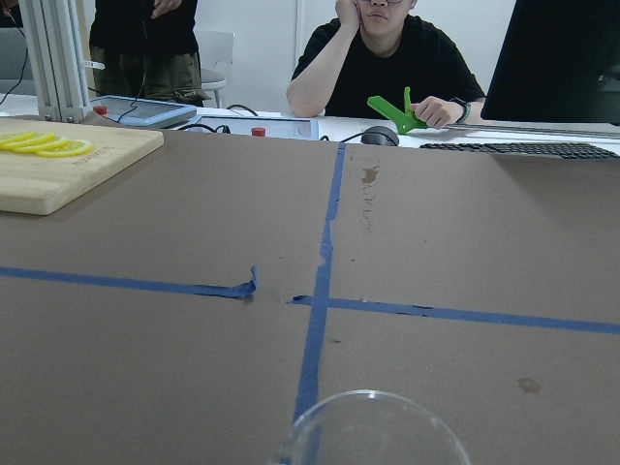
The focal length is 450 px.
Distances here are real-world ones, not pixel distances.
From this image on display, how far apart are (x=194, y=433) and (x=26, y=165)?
1.205ft

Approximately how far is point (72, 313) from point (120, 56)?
1546 mm

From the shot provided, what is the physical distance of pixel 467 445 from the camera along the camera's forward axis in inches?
7.77

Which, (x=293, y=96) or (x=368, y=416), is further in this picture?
(x=293, y=96)

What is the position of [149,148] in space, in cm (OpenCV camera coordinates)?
(-19.6, -10.0, 54.5)

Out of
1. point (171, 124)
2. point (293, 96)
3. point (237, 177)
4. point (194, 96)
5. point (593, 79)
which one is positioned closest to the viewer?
point (237, 177)

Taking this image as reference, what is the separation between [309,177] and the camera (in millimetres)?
503

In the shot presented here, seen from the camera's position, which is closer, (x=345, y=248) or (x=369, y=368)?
(x=369, y=368)

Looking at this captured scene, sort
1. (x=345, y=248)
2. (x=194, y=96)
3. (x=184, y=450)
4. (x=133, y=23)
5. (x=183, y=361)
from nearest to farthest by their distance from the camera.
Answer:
1. (x=184, y=450)
2. (x=183, y=361)
3. (x=345, y=248)
4. (x=133, y=23)
5. (x=194, y=96)

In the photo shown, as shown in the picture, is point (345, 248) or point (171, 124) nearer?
point (345, 248)

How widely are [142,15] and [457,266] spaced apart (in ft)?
5.015

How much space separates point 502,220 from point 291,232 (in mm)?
204

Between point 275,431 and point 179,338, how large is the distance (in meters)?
0.083

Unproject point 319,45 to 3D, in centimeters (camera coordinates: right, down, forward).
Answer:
(2.3, -53.1, 127.9)

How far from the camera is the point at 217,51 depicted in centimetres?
224.7

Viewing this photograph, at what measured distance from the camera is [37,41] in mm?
593

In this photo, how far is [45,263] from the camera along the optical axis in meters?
0.313

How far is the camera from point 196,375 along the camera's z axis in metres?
0.226

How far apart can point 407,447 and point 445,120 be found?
1027 mm

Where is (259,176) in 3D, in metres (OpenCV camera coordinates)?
(-0.058, -0.060, 0.497)

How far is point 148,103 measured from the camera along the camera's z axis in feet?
3.862

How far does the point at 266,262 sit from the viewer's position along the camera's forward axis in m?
0.332

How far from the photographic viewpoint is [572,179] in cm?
55.0
